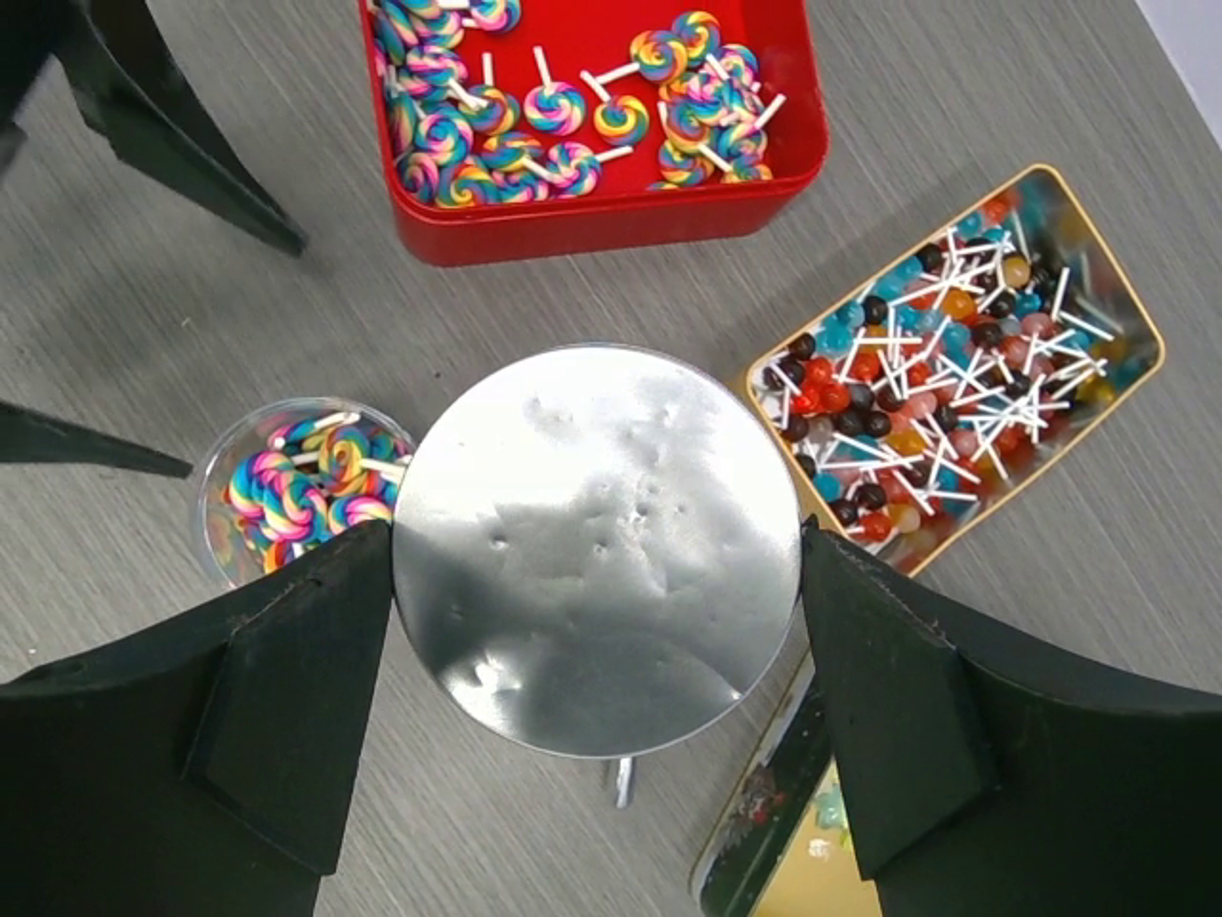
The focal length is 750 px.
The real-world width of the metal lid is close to 79 millimetres.
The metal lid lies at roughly 144 millimetres from the camera.
